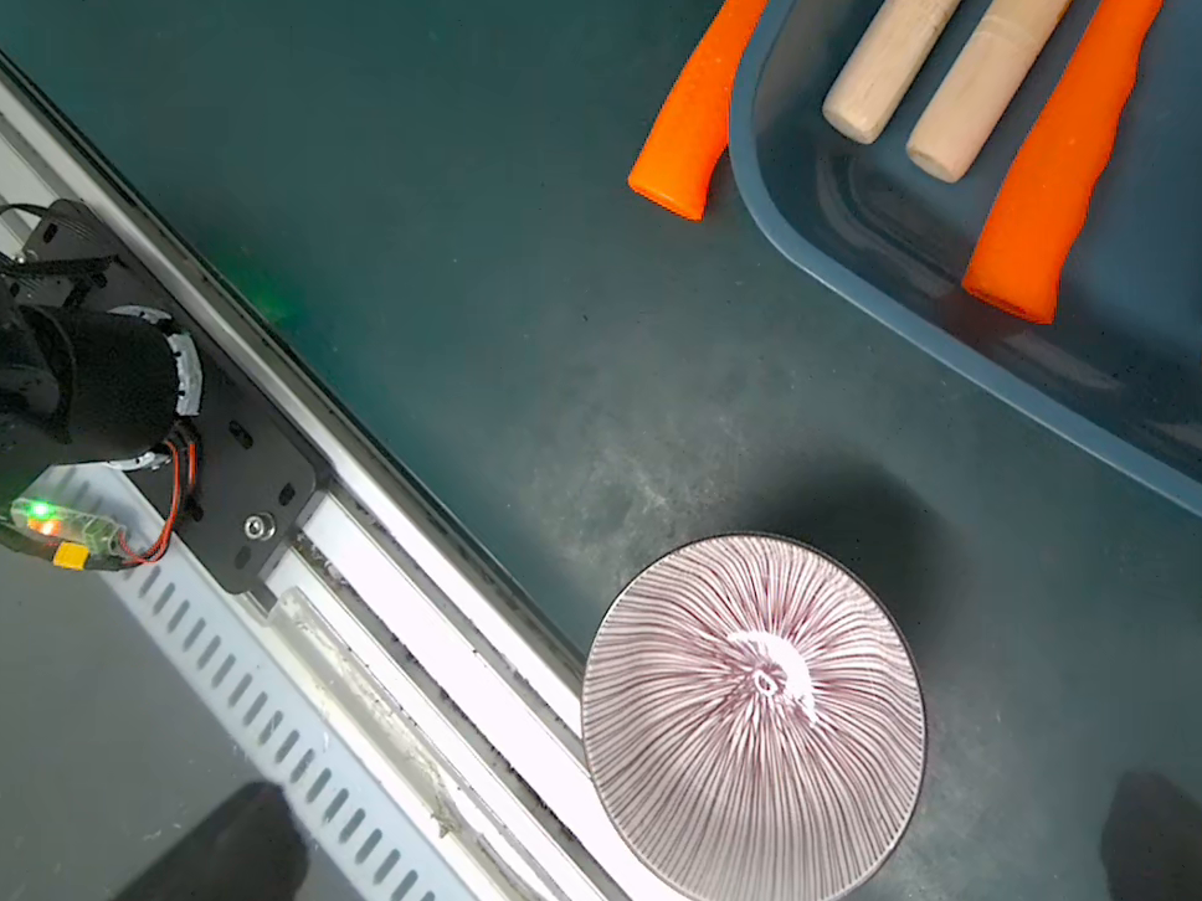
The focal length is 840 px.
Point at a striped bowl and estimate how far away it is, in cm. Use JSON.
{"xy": [750, 727], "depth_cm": 30.7}
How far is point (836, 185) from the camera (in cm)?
32.2
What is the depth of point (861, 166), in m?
0.324
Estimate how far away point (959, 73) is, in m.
0.296
